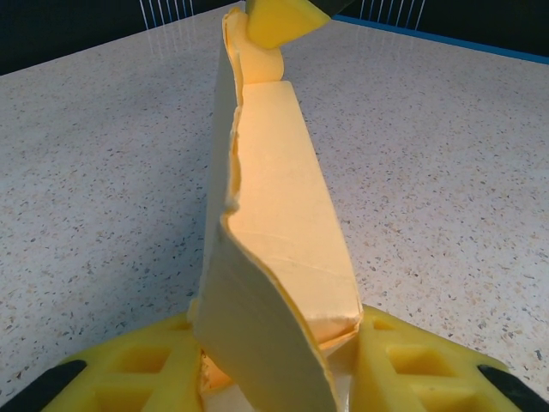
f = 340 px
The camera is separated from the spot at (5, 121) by fourteen inches.
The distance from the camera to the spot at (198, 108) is fourteen inches.
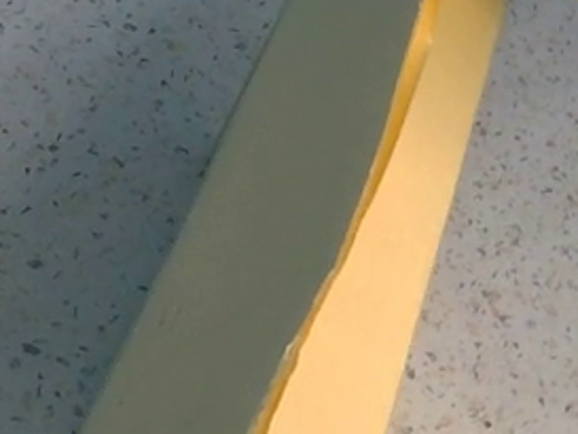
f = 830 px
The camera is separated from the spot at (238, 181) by five inches.
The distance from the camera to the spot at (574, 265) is twelve inches.
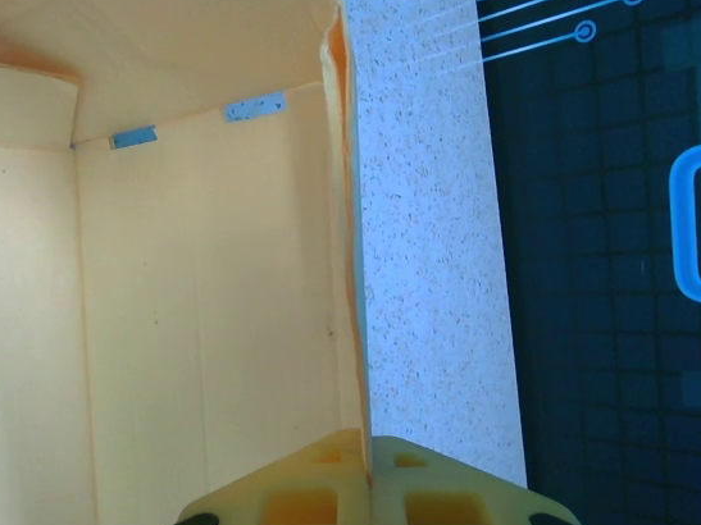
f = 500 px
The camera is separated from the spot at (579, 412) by nineteen inches.
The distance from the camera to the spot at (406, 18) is fourteen inches.
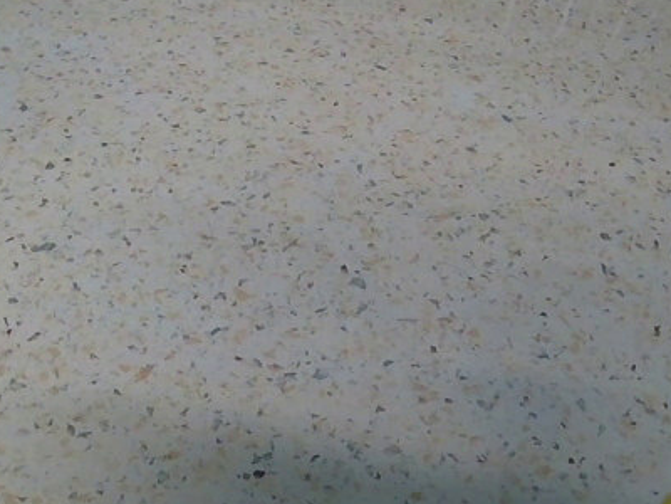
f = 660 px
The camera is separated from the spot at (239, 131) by ten inches.
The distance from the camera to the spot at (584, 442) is seven inches.
